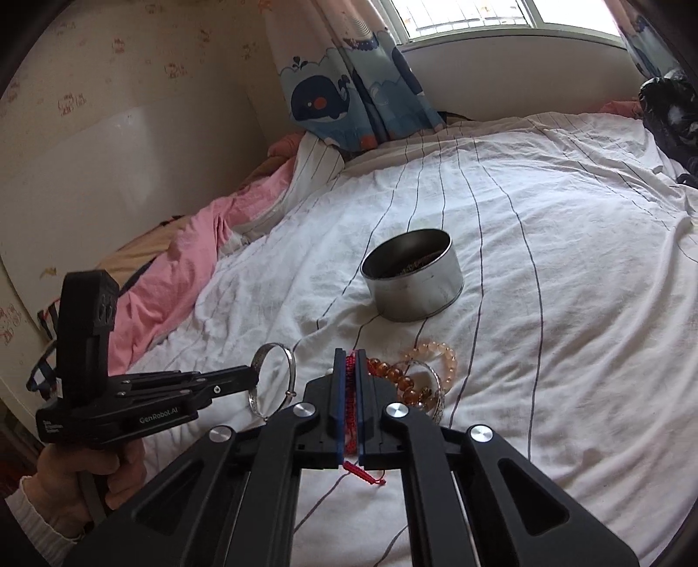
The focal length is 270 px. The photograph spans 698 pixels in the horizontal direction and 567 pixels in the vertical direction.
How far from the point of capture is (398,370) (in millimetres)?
194

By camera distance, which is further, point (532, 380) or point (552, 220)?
point (552, 220)

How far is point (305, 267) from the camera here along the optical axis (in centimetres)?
36.2

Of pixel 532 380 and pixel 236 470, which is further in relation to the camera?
pixel 532 380

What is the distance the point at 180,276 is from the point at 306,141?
0.64m

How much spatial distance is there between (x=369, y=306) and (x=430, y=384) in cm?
11.9

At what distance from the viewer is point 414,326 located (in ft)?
0.76

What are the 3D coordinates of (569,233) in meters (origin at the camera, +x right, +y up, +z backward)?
(0.243, 0.067, -0.220)

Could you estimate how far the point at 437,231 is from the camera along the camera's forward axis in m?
0.27

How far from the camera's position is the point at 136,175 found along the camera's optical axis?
2.147ft

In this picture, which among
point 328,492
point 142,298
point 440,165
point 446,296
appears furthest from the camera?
point 440,165

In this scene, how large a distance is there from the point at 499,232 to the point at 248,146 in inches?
48.69

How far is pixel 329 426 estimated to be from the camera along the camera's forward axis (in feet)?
0.26

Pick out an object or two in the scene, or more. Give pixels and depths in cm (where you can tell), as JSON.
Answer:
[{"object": "red cord bracelet", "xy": [349, 383]}, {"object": "pink blanket", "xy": [175, 279], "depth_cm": 41.3}, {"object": "silver bangle", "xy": [272, 383]}, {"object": "whale-print curtain", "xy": [349, 87], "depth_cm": 75.1}]

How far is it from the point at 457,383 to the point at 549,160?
602mm

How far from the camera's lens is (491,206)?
1.122ft

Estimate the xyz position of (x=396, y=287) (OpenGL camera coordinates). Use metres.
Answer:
(0.040, 0.005, -0.232)

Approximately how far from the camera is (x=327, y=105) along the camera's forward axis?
861 mm
